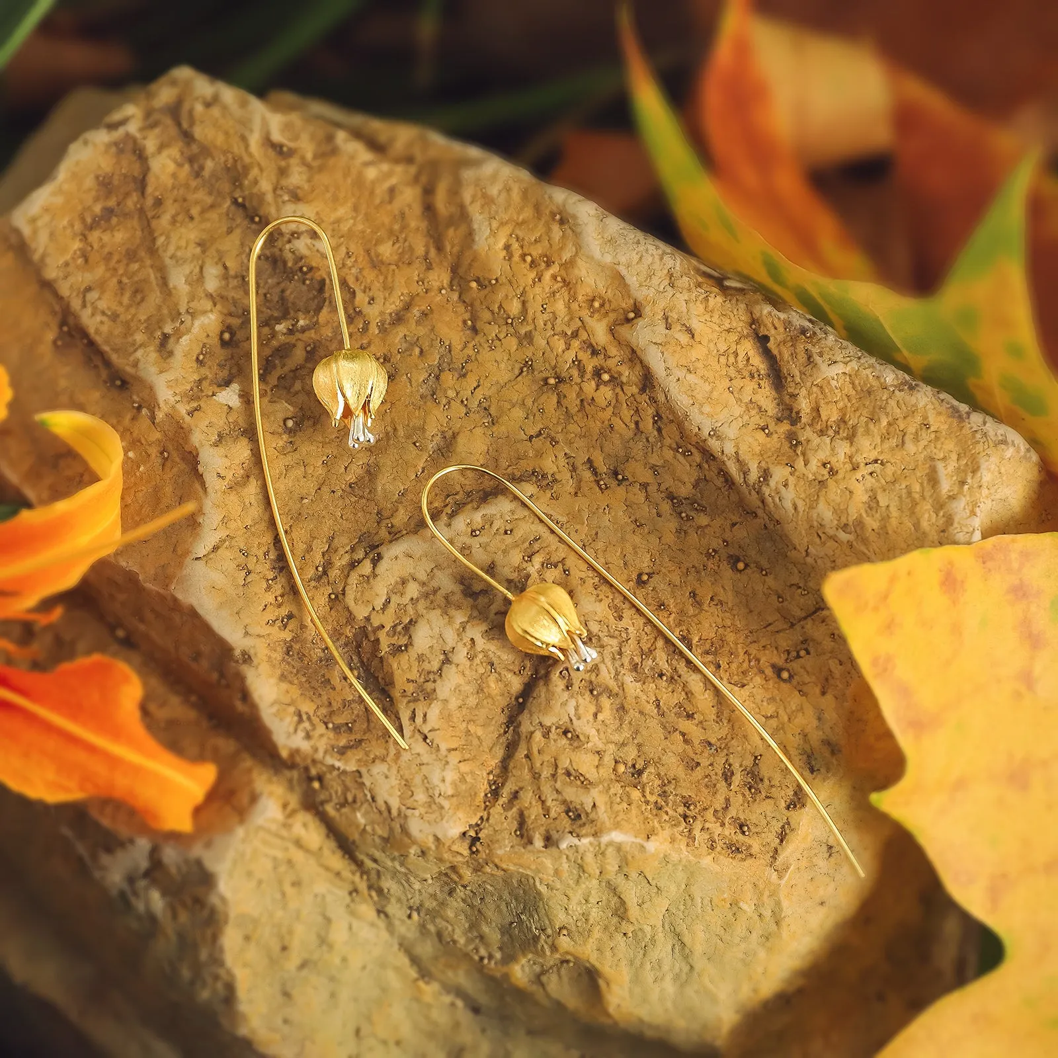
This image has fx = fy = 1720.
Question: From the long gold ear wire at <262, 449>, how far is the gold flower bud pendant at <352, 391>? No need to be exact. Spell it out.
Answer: one centimetre

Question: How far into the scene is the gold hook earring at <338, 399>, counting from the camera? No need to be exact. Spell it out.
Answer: seventeen centimetres

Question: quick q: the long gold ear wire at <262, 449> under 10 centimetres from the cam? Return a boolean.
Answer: false

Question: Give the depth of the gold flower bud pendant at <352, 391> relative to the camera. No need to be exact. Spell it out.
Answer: seventeen centimetres

